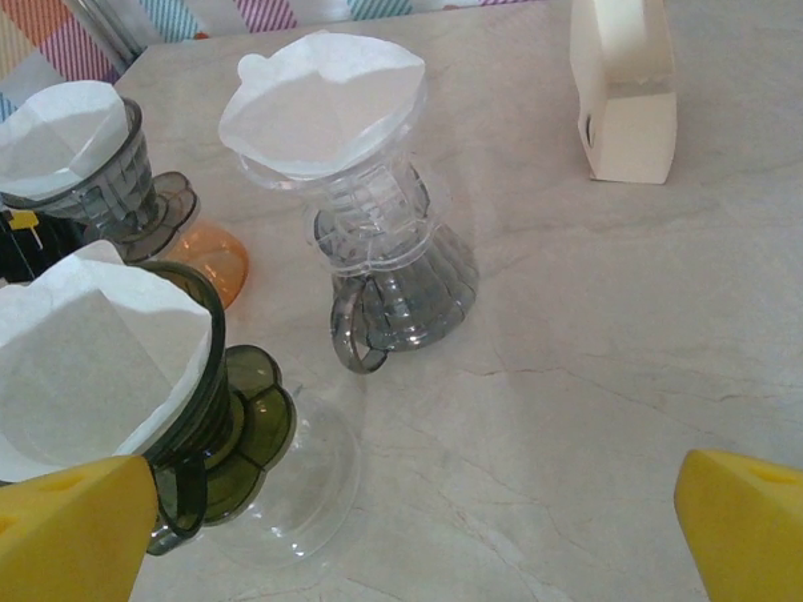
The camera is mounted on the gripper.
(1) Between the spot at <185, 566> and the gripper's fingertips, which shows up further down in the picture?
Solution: The spot at <185, 566>.
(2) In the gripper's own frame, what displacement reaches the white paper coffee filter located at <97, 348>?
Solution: 5.6 inches left, 2.3 inches down, 5.1 inches forward.
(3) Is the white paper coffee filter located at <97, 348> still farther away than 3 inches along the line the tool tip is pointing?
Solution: Yes.
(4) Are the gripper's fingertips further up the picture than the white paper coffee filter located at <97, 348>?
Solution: No.
